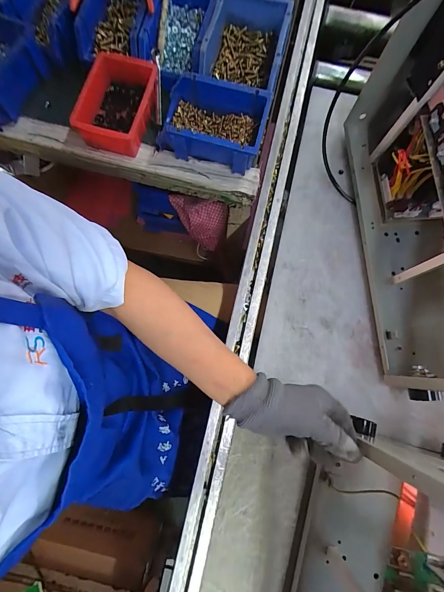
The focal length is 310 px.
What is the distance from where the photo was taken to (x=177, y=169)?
0.509m

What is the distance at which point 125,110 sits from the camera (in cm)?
53.0

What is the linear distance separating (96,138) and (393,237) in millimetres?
498

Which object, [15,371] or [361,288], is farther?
[361,288]

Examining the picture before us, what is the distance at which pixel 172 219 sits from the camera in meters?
0.750

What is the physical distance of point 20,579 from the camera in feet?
2.359

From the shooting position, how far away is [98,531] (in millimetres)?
911

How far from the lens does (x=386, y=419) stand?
466 mm

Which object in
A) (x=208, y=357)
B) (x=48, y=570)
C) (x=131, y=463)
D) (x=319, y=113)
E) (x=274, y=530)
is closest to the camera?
(x=208, y=357)

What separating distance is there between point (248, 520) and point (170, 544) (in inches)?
29.25

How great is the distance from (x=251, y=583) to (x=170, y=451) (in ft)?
0.711

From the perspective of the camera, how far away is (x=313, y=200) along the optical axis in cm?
53.4

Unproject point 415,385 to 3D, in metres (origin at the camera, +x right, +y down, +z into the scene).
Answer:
(0.247, 0.114, 0.395)

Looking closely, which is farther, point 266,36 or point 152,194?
point 152,194

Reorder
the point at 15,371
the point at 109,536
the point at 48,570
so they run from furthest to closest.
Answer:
the point at 109,536 → the point at 48,570 → the point at 15,371

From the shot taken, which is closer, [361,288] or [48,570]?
[361,288]

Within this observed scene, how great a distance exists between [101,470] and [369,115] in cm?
72.6

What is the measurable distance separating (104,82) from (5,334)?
497mm

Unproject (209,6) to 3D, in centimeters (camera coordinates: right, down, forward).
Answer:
(-2.1, -48.0, 51.3)

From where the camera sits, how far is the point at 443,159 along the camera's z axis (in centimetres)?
38.1

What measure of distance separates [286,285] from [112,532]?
0.930 metres

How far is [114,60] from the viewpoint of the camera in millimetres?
502

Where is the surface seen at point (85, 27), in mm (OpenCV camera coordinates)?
(-219, -432, 498)
